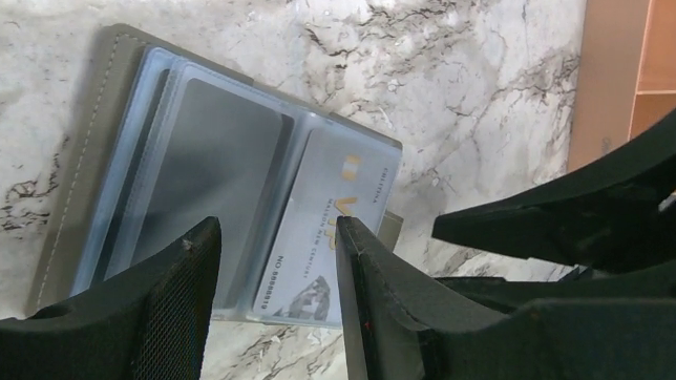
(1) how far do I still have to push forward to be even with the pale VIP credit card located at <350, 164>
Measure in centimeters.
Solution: About 5.6 cm.
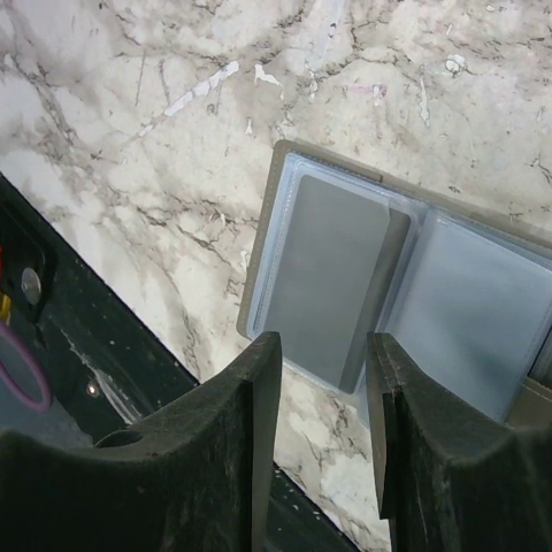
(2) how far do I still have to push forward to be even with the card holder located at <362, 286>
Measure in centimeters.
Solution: About 4.9 cm.
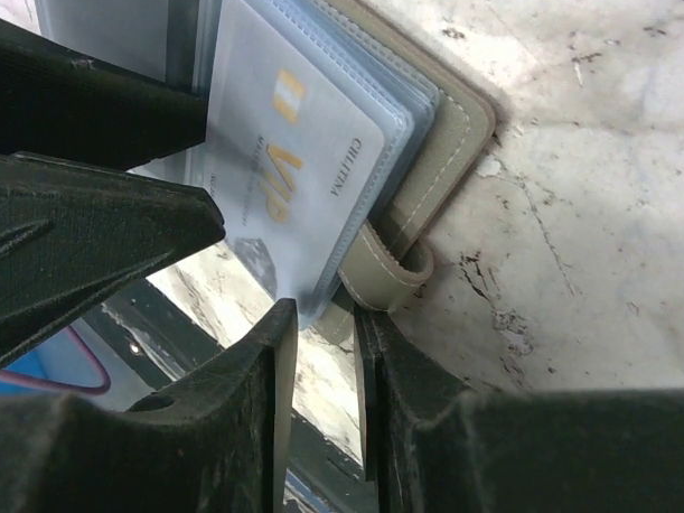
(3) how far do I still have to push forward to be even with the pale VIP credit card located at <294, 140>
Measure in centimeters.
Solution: About 1.3 cm.
